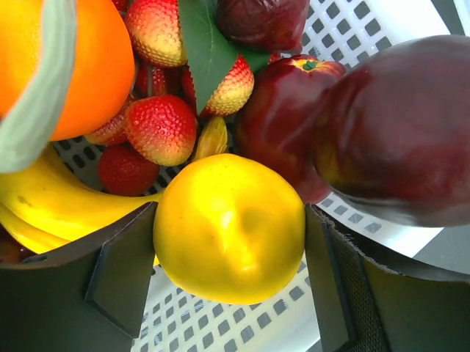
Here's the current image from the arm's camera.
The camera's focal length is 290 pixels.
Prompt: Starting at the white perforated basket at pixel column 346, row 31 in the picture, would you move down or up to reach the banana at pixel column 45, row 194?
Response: down

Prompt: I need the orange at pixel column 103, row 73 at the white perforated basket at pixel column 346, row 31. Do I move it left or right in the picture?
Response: right

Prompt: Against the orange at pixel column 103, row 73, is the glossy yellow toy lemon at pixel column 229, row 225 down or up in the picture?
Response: down

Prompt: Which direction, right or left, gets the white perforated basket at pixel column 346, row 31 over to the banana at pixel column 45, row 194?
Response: left

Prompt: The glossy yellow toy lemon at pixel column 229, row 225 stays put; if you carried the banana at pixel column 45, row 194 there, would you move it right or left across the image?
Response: right

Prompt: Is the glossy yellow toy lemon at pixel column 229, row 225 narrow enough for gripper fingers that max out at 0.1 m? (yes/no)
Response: Yes.

